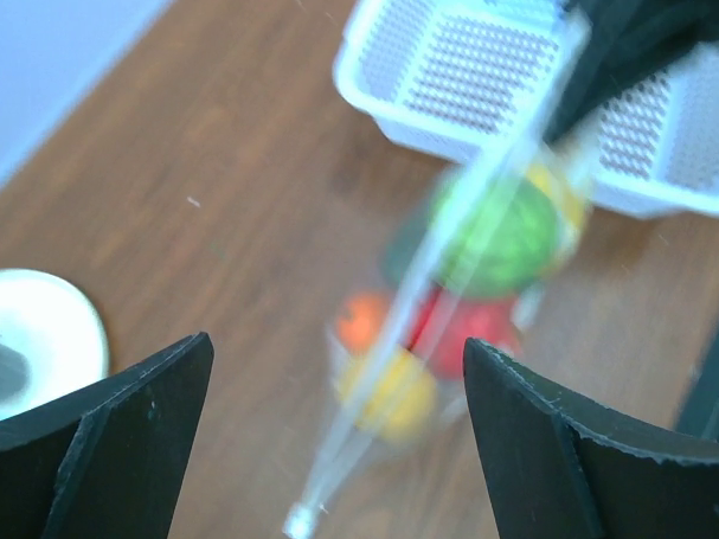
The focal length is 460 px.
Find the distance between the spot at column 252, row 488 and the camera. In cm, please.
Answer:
39.8
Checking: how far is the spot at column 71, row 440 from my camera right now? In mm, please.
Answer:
76
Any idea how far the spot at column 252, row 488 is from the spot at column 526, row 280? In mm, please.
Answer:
299
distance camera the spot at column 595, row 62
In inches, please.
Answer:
7.3
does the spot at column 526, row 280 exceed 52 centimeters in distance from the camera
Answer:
no
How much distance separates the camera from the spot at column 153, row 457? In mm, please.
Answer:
107
